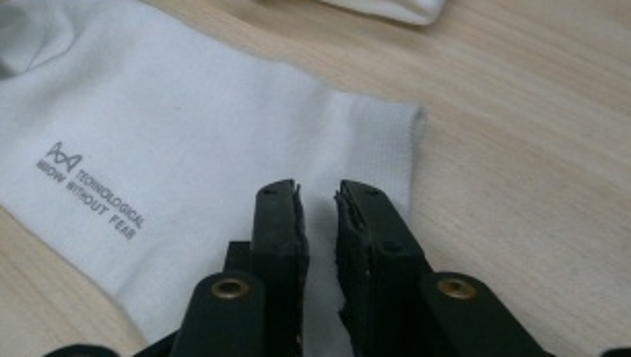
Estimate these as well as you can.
> Please report the distance between the lens and the surface at (460, 89). (Unit: centimeters) Digits only.
13.3
> How distant is the surface at (285, 269) from the surface at (302, 133)? (Unit: centimeters) Digits only.
5.9
> Along the optical axis, what's the offset from the surface at (87, 219) to the surface at (97, 65)? (Unit: centimeters) Digits only.
2.1
> The surface at (178, 62) — depth? (Unit: centimeters) Digits only.
14.2
> Now find how far the surface at (87, 219) is from the surface at (460, 89). (Unit: centimeters) Digits only.
11.2
> Please determine how far apart the surface at (477, 95) and the surface at (97, 65) are. (Unit: centimeters) Digits only.
11.8
> Is the gap between the camera and the surface at (302, 133) smaller than 20 cm?
Yes.
